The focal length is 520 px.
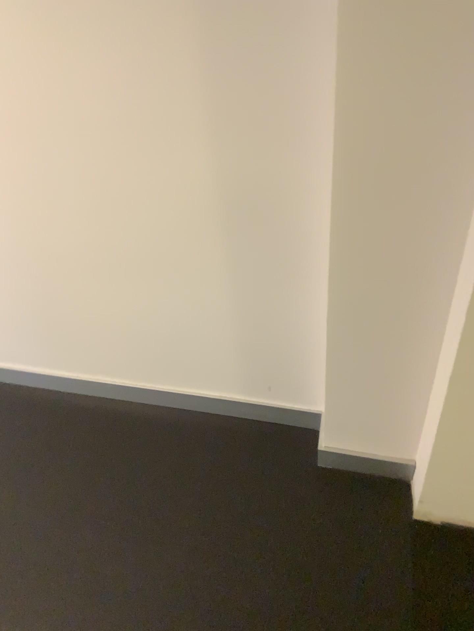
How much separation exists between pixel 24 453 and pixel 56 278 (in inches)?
22.9

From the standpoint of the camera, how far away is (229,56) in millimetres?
983

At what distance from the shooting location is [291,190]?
113 cm

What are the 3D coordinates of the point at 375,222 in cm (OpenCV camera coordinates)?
(26, -18, 100)

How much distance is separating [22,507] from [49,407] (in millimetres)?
371

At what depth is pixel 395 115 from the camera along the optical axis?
864mm

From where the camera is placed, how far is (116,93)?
1.09 m

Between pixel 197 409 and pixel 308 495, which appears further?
pixel 197 409

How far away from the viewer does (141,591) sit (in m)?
1.30

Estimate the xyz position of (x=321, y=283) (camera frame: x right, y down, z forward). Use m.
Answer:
(0.20, -0.07, 1.28)

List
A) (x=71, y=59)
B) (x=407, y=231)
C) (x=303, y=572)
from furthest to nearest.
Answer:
(x=303, y=572), (x=71, y=59), (x=407, y=231)

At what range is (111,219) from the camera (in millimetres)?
1316

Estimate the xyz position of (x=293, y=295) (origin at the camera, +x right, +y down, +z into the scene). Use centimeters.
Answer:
(14, -5, 132)

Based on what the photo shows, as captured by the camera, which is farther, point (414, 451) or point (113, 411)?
point (113, 411)

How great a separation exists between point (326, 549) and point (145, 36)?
1.25 metres

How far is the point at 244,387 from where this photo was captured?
160 cm

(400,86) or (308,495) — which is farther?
(308,495)

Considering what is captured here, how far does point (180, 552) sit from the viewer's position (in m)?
1.37

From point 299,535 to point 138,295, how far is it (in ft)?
2.54

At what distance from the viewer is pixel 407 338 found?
1.16 meters

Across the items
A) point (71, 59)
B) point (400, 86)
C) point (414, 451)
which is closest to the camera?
point (400, 86)

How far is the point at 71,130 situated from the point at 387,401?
99cm

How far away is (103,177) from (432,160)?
74 centimetres
